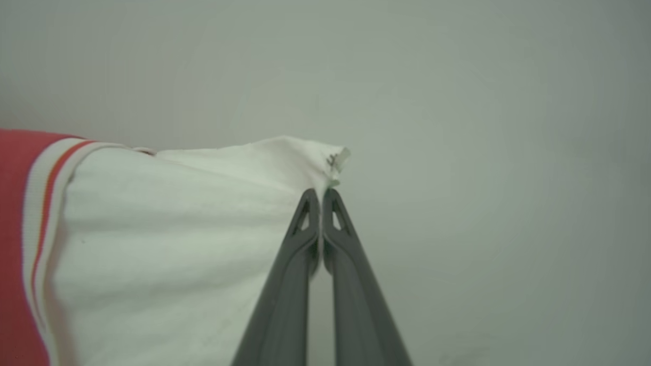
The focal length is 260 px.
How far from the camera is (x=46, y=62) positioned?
0.276 meters

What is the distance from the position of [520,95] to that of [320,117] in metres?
0.247

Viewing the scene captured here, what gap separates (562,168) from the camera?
0.352 m

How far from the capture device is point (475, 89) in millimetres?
310

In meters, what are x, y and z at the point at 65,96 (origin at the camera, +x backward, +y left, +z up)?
(-0.285, 0.306, 0.103)

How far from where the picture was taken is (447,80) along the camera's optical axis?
12.06 inches

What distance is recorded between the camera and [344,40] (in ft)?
0.921

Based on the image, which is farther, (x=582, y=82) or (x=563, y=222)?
(x=563, y=222)

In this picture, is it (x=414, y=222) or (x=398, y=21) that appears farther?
(x=414, y=222)

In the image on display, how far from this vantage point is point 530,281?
382mm

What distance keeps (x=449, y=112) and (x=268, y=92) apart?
216 mm

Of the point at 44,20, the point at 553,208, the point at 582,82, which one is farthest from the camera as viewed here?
the point at 553,208

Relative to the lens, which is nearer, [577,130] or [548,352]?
[577,130]

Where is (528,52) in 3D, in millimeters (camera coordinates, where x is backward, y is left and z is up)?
(-304, -241, 155)

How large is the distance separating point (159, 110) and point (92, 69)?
3.34 inches

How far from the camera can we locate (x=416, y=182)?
34.0 centimetres

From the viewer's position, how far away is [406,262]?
37.0 cm

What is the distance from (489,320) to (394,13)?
0.445m

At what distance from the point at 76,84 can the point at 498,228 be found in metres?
0.561

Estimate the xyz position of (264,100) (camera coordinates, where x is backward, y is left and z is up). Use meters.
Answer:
(-0.290, 0.068, 0.093)

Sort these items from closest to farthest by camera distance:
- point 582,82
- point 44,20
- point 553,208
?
1. point 44,20
2. point 582,82
3. point 553,208

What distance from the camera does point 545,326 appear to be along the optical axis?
39.4 centimetres

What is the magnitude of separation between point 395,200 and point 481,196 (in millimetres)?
117
